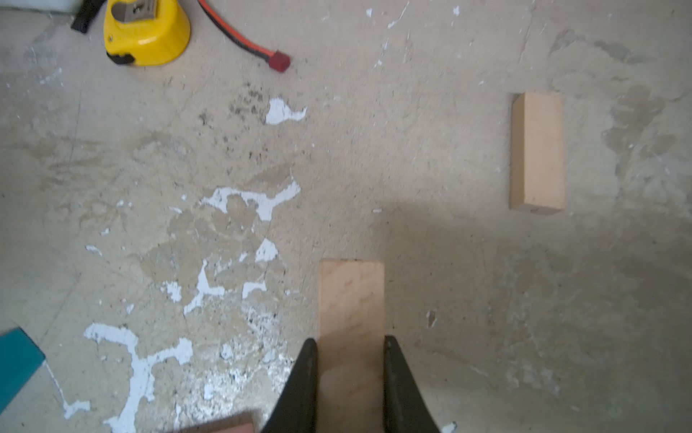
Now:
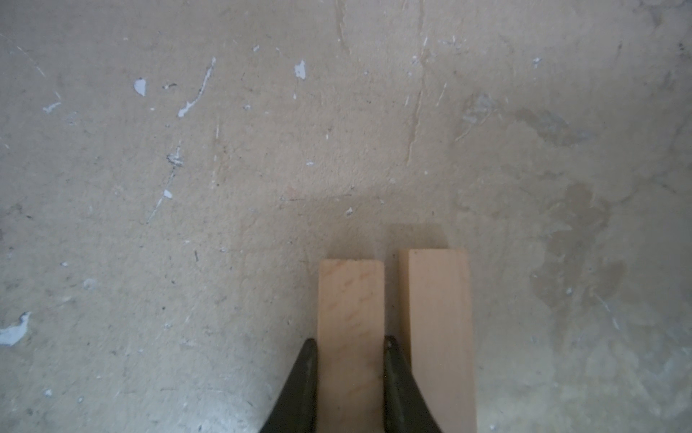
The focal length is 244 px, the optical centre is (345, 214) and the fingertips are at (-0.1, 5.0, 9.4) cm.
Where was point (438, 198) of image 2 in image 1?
[539, 82]
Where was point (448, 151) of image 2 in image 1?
[546, 58]
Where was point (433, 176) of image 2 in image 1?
[536, 71]
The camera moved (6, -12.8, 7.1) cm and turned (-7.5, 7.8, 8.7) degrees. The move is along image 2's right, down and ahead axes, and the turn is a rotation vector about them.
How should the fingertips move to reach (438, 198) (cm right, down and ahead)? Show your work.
Match in image 1: (539, 82)
Lens distortion: small
Corrected for the turn = (539, 82) rotated by (7.5, -7.8, -8.7) degrees = (480, 26)
Shift in y = 26 − 198 = -172 px
Pixels from centre = 26 − 214 = -188 px
Depth = (focal length × move down − pixels from centre × move ahead) ÷ shift = (244 × (-12.8) − (-188) × 7.1) ÷ (-172) = (-3123.2 − (-1334.8)) ÷ (-172) = -1788.4 ÷ (-172) = 10.4 cm
Right of the camera = (x − centre x) × depth ÷ focal length = (438 − 345) × 10.4 ÷ 244 = 4.0 cm
Down from the camera = (y − centre y) × depth ÷ focal length = (198 − 214) × 10.4 ÷ 244 = -0.7 cm
From the fingertips = (right, down, depth) − fingertips = (4.0, -0.7, 10.4) − (-0.1, 5.0, 9.4) = (4.1, -5.7, 1.0) cm
Between the fingers? no
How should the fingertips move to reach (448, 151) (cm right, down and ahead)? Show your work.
Match in image 1: (546, 58)
Lens distortion: small, but non-square pixels can throw off triangulation
Estimated depth ≈ 11.6 cm
Right of the camera ≈ 4.9 cm
Down from the camera ≈ -2.8 cm
From the fingertips = (right, down, depth) − fingertips = (4.9, -2.8, 11.6) − (-0.1, 5.0, 9.4) = (5.0, -7.8, 2.2) cm
Between the fingers? no
